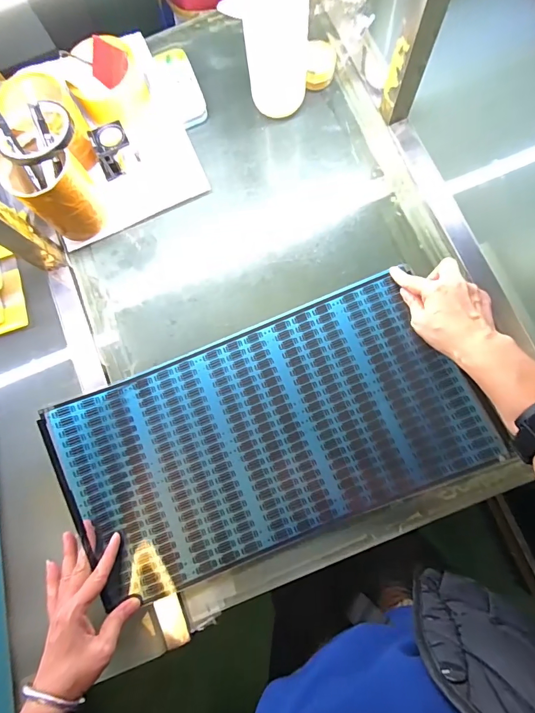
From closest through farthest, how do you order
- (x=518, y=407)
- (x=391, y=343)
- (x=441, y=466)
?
(x=518, y=407), (x=441, y=466), (x=391, y=343)

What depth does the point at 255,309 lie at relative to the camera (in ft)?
1.56

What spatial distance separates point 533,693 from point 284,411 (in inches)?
12.29

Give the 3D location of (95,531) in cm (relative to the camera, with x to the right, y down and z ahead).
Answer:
(-20.2, 20.6, 43.8)

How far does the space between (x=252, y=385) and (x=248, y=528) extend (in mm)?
167

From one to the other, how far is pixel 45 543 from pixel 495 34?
1.01 m

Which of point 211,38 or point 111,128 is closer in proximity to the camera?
point 111,128

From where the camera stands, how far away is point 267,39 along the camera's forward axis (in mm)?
435

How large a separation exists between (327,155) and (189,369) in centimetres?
35.2

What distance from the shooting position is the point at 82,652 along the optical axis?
1.205 feet

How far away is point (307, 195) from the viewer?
20.28 inches

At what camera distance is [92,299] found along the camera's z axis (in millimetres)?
501

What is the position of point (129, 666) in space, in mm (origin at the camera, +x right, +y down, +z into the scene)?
(-154, 345, 415)

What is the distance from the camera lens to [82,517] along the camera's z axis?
0.43 m

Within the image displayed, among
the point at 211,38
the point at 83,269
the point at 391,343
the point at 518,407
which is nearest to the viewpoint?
the point at 518,407

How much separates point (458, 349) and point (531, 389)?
0.236 feet

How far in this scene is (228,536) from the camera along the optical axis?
0.43 metres

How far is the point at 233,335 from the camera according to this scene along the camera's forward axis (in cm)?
47.3

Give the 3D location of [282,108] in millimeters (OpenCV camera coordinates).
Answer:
(21, -341, 513)

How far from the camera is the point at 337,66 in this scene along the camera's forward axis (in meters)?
0.53

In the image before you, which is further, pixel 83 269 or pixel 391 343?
pixel 83 269

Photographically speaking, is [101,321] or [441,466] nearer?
[441,466]

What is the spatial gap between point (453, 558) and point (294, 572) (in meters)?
0.93
